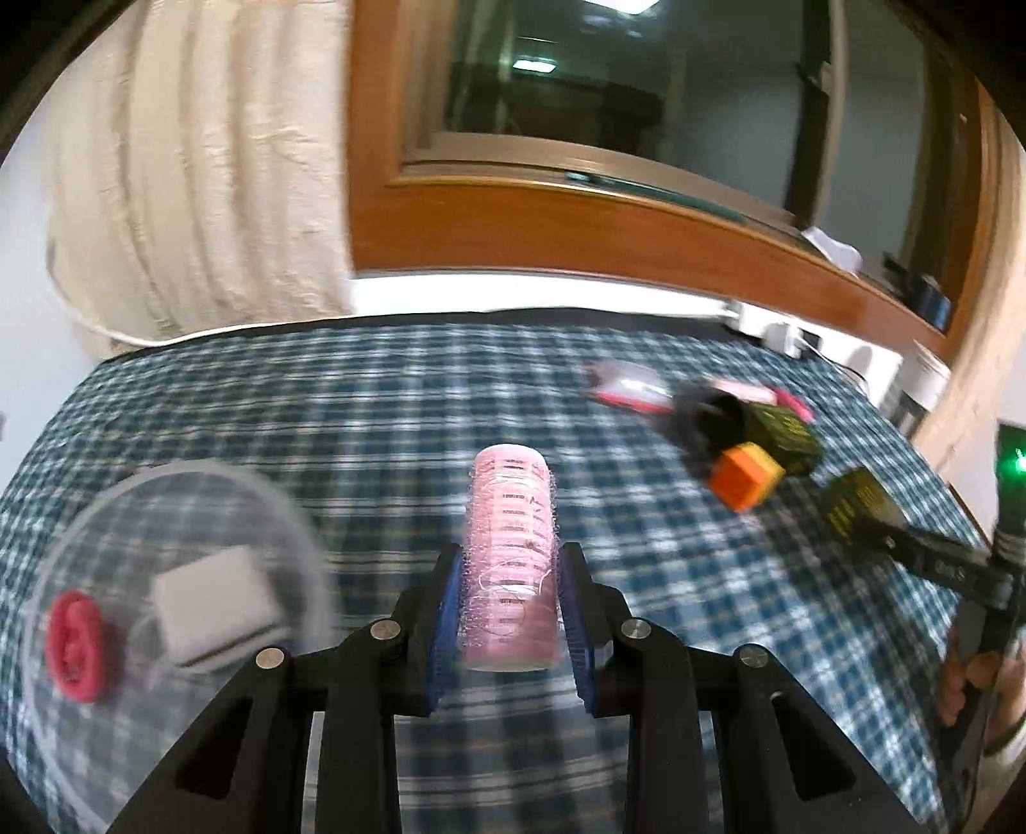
[request] Measure the width of the pink hair roller at pixel (507,629) from the image.
[reply] Close to 0.025 metres.
[request] From the camera's point of view, is the pink hair roller at pixel (507,629) or the white sponge at pixel (218,612) farther away?
[reply] The white sponge is the farther one.
